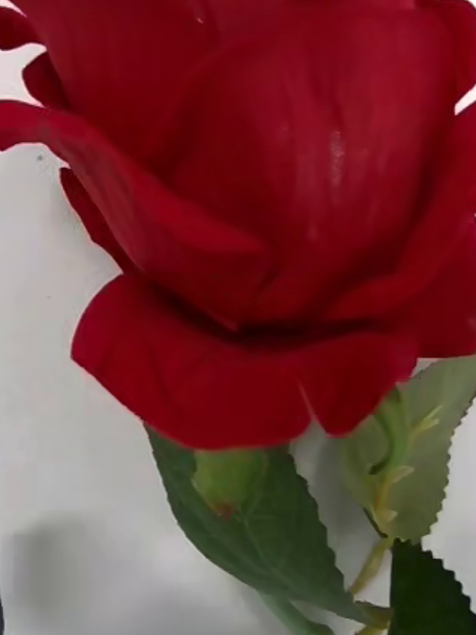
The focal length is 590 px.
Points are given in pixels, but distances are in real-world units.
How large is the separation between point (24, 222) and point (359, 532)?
0.340 ft

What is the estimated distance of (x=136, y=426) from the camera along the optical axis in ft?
0.427

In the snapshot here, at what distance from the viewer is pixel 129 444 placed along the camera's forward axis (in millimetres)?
130

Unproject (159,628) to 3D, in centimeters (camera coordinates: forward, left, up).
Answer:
(13.2, 1.7, -6.7)

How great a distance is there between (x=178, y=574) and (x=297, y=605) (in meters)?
0.029

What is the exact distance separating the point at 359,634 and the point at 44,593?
0.072 m

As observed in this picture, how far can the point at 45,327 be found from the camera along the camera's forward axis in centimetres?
12.6

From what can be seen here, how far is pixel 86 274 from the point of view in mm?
127

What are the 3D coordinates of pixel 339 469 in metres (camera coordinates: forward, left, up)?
(0.140, -0.024, -0.035)

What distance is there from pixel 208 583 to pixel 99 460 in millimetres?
37

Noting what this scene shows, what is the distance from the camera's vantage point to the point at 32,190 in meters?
0.124

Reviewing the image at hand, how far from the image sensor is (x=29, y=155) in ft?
0.406

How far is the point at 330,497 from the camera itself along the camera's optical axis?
140 mm

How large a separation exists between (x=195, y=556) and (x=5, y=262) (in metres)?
0.076

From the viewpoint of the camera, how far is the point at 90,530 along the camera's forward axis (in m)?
0.129

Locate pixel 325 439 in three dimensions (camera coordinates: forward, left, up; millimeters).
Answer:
(138, -20, -28)

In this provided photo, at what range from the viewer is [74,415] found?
127mm

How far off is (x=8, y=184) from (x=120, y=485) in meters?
0.069
